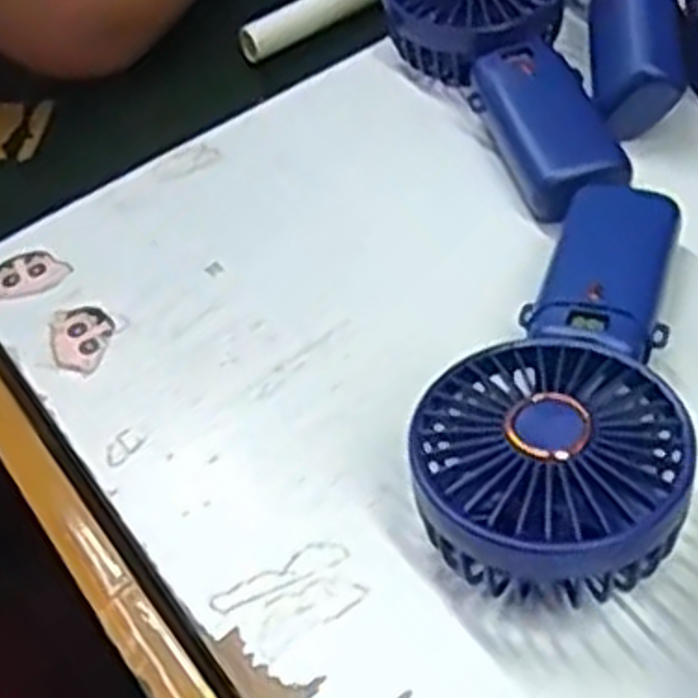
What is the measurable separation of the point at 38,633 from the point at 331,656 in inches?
24.49

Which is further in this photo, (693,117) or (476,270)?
(693,117)

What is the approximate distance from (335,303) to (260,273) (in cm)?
4.1

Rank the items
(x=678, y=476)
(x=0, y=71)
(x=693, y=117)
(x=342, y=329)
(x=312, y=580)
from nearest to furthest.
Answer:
(x=678, y=476), (x=312, y=580), (x=342, y=329), (x=693, y=117), (x=0, y=71)

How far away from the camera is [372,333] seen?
1.529ft

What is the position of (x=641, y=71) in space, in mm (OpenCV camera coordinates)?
(126, -119, 497)

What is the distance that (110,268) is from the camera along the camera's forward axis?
0.513m

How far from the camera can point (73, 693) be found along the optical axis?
1.001 m

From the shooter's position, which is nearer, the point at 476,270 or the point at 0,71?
the point at 476,270

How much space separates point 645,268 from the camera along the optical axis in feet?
1.426

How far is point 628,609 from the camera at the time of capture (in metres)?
0.370

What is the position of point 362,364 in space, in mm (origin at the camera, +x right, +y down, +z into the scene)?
(5, 6, 456)

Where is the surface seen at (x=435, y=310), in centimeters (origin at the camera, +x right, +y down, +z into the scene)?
(3.4, -1.5, 46.3)

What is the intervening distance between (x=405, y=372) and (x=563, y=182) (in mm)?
104

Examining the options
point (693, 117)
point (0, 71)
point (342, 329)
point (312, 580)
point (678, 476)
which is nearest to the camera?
point (678, 476)

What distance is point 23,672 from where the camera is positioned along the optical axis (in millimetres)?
959

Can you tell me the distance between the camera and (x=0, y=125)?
64.9cm

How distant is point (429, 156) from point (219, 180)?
0.099 meters

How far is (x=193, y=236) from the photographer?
519 millimetres

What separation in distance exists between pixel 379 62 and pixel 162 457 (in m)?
0.261

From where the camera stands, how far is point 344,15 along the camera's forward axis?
64.9cm

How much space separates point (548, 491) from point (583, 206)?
6.02 inches

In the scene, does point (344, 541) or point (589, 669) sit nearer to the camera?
point (589, 669)
